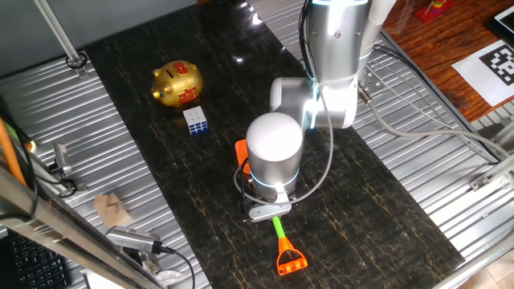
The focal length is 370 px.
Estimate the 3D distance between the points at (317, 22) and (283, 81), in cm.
13.0
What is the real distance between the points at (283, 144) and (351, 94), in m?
0.187
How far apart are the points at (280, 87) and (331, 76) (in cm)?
9.5
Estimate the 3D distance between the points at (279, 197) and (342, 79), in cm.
26.9
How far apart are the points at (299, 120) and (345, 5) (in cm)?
19.7
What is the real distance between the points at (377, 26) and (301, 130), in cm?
54.6
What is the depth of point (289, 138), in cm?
58.2
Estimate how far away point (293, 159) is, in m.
0.628
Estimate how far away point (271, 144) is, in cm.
57.9
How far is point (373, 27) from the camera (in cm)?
97.9
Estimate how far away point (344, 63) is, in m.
0.646
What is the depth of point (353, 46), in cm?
63.5
